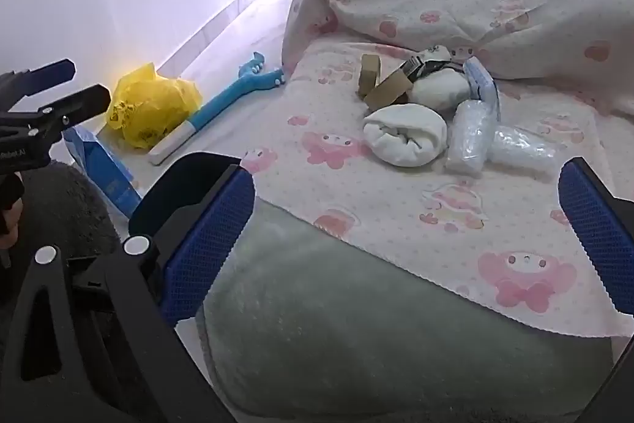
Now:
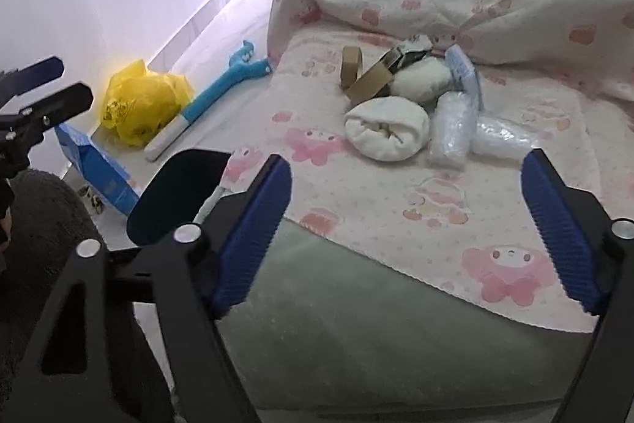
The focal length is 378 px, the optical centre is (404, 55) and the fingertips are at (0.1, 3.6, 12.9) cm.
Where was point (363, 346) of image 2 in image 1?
[371, 350]
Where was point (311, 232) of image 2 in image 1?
[325, 233]
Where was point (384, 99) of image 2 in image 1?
[403, 105]
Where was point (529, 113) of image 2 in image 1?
[544, 126]
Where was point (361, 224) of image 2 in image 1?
[377, 226]
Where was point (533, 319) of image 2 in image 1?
[548, 324]
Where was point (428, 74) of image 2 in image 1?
[446, 84]
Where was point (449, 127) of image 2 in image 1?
[468, 134]
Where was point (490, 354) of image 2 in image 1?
[501, 360]
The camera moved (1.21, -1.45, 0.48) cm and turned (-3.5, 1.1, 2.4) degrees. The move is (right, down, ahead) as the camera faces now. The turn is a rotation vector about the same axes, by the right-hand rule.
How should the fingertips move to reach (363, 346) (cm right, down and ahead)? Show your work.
In image 1: (371, 350)
Lens distortion: too large to triangulate
Depth: about 20.0 cm
Right of the camera: about -2.8 cm
Down from the camera: about 19.9 cm
Offset = (right, down, depth) - fingertips = (-2.8, 19.9, 20.0) - (0.1, 3.6, 12.9) = (-2.9, 16.3, 7.1) cm
Between the fingers? no
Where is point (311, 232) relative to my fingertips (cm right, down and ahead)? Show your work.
In image 1: (325, 233)
Lens distortion: large, but it has little effect on this depth
With the camera's turn undone = (325, 233) rotated by (3.5, -1.1, -2.4) degrees = (326, 209)
Shift in y = 209 - 232 = -23 px
Pixels from centre = 209 - 55 = 154 px
Depth = (focal length * move down - pixels from centre * move ahead) / shift = (378 * (-1.45) - 154 * 0.48) / (-23) = (-548.1 - 73.92) / (-23) = -622.02 / (-23) = 27.0 cm
Right of the camera: about -7.4 cm
Down from the camera: about 14.1 cm
Offset = (right, down, depth) - fingertips = (-7.4, 14.1, 27.0) - (0.1, 3.6, 12.9) = (-7.5, 10.5, 14.1) cm
Between the fingers? no
